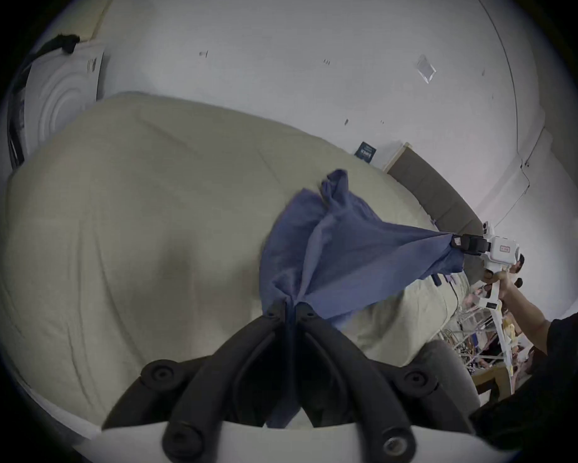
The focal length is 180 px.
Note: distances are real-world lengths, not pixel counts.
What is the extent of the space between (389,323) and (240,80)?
1162 millimetres

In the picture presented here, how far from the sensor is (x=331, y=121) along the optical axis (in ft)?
3.264

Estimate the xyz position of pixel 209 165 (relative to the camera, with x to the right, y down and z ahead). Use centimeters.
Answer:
(-17.4, -14.3, 34.4)

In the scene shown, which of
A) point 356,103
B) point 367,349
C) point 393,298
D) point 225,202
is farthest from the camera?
point 356,103

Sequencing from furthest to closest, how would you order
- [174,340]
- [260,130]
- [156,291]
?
[260,130]
[156,291]
[174,340]

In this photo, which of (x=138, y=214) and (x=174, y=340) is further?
(x=138, y=214)

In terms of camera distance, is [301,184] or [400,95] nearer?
[301,184]

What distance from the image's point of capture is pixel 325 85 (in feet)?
2.636

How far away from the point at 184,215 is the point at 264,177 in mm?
217

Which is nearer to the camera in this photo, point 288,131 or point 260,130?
point 260,130

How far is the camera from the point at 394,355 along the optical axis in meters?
0.238

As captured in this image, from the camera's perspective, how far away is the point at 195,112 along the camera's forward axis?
1.749ft

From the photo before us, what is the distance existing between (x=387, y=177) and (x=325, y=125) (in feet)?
1.868

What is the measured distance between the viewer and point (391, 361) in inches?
8.95

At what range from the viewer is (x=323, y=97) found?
34.01 inches

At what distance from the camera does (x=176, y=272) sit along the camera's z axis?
188 millimetres

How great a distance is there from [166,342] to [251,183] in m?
0.325

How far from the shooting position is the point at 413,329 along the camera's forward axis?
30.4cm

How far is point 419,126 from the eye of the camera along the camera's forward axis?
3.561 ft

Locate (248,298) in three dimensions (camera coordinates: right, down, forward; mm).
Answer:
(-52, 85, 213)

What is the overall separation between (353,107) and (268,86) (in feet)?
1.855

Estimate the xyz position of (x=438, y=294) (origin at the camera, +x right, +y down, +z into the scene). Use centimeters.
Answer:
(53.9, 22.9, 46.8)

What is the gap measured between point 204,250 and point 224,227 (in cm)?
5.4
